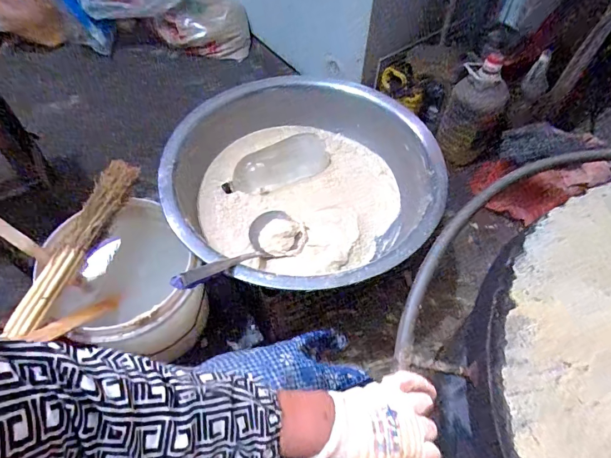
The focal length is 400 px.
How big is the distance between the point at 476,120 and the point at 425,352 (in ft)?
3.217

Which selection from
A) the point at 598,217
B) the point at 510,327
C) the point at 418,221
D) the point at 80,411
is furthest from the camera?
the point at 418,221

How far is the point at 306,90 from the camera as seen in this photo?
37.60 inches

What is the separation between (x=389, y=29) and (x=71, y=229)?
3.104ft

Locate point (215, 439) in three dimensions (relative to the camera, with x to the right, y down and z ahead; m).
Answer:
(-0.072, 0.168, 0.319)

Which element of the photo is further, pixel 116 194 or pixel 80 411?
pixel 116 194

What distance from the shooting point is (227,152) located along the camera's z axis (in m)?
0.899

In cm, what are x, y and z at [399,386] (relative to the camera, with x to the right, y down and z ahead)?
(9.7, 16.2, 41.4)

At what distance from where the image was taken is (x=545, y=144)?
3.610 feet

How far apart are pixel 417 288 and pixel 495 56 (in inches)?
35.02

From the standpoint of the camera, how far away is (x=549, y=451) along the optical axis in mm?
375

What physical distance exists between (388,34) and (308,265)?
0.749 meters

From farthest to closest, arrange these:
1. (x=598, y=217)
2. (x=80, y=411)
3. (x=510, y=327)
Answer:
(x=598, y=217) → (x=510, y=327) → (x=80, y=411)

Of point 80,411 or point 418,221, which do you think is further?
point 418,221

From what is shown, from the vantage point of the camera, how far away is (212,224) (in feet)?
2.681

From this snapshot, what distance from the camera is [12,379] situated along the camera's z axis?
0.236 meters

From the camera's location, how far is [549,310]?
1.488ft

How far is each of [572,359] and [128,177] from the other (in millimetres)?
719

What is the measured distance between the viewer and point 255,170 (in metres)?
0.865

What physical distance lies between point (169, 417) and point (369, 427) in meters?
0.188

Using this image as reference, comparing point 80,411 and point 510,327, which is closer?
point 80,411

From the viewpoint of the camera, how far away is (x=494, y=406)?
403mm

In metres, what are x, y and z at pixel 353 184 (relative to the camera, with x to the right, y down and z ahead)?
(0.107, -0.099, 0.896)
